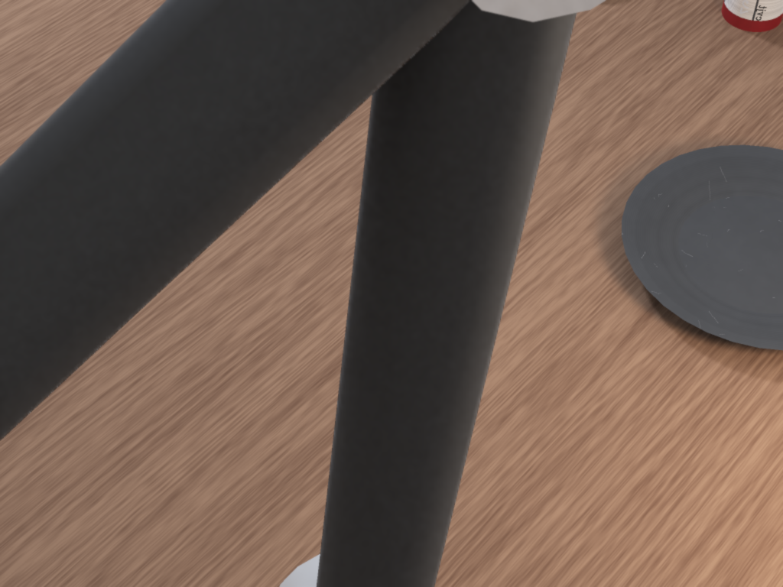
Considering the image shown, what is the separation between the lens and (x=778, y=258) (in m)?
1.124

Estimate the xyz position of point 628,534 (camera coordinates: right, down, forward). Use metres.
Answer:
(0.180, 0.183, 0.943)

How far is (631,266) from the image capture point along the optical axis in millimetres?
1097

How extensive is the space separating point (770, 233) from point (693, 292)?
0.368 feet

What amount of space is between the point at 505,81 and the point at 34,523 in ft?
2.279

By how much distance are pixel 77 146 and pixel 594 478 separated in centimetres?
69.7

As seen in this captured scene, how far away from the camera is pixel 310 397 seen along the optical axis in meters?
1.030

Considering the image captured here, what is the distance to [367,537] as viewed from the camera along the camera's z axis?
568mm

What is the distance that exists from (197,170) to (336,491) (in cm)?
25.2

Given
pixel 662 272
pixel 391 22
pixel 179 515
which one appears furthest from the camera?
pixel 662 272

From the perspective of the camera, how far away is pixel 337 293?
1.105 metres

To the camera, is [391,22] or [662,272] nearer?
[391,22]

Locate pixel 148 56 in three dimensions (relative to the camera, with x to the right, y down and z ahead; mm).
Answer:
(-68, -67, 349)

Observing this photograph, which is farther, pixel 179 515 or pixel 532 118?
pixel 179 515

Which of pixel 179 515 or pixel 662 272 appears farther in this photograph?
pixel 662 272

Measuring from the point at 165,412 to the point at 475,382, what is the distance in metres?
0.569

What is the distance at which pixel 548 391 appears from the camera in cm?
103.2

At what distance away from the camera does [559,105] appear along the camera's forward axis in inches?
50.09

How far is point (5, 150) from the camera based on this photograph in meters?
1.234

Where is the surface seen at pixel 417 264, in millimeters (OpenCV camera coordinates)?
(9, -10, 438)

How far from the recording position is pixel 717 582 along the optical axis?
3.004ft

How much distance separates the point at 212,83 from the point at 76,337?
90 mm

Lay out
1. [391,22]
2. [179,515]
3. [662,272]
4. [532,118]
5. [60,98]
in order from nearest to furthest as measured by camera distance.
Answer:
1. [391,22]
2. [532,118]
3. [179,515]
4. [662,272]
5. [60,98]
